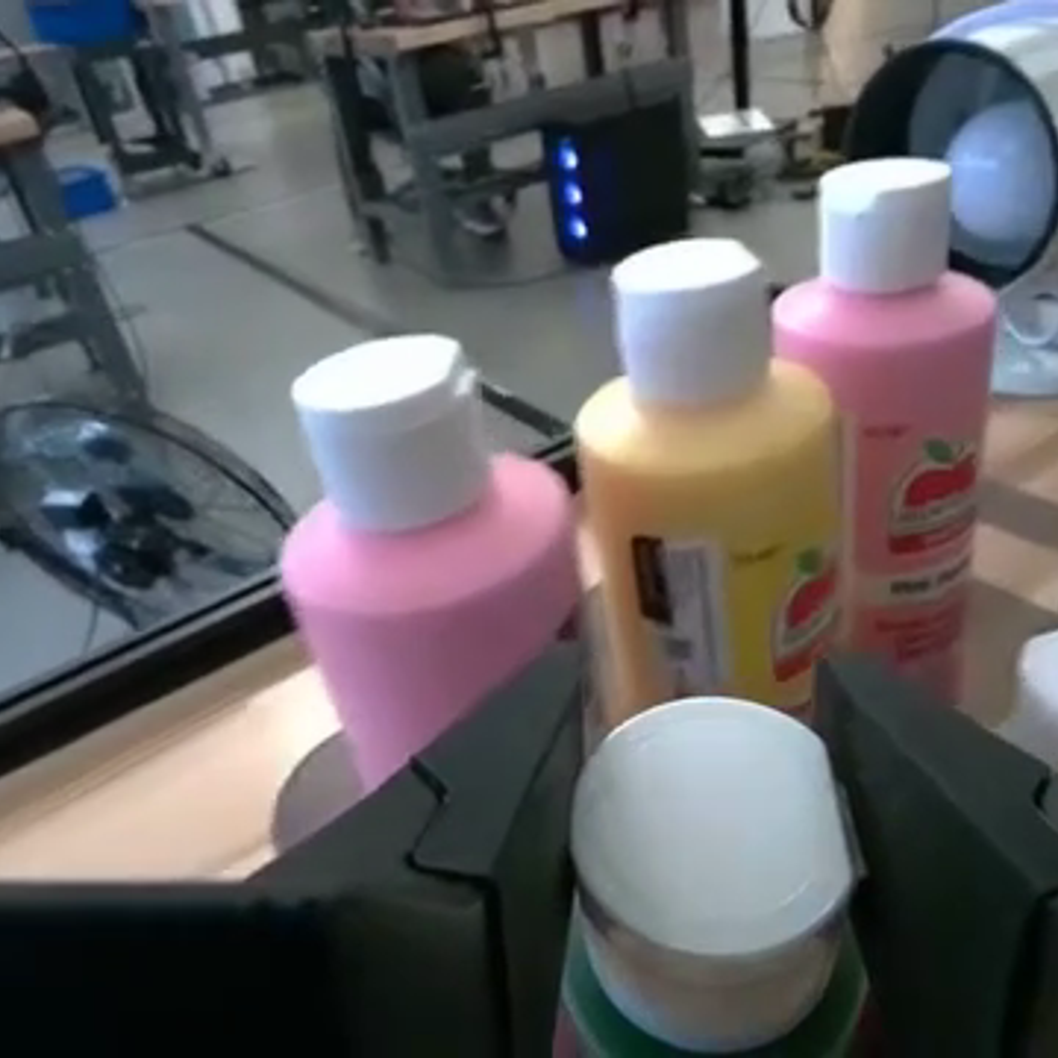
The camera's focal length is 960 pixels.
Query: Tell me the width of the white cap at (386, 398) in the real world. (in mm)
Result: about 25 mm
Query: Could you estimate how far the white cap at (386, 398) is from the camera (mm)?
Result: about 134 mm
